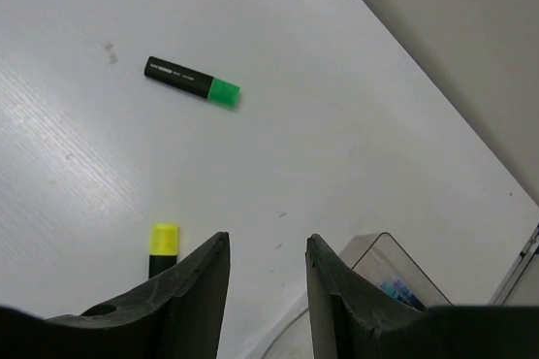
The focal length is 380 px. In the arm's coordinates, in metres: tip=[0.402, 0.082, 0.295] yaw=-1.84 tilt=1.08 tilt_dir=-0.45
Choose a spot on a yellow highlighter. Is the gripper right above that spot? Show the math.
Yellow highlighter: pixel (164, 235)
Where the gripper would land: (198, 256)
Error right in the picture ≈ -0.037 m
Error up in the picture ≈ 0.020 m
Picture right, in the arm's axes = (cos(yaw), sin(yaw)) = (cos(-1.84), sin(-1.84)) = (-0.266, -0.964)
Picture up, in the arm's axes = (-sin(yaw), cos(yaw)) = (0.964, -0.266)
Move = error right * picture right + error up * picture up = -0.037 * (-0.266, -0.964) + 0.020 * (0.964, -0.266) = (0.029, 0.030) m
New position = tip + move = (0.402, 0.082) + (0.029, 0.030) = (0.431, 0.112) m
Distance to move = sqrt(0.029^2 + 0.030^2) = 0.042 m
Lined up (within 0.02 m)? 0.042 >= 0.02, so no
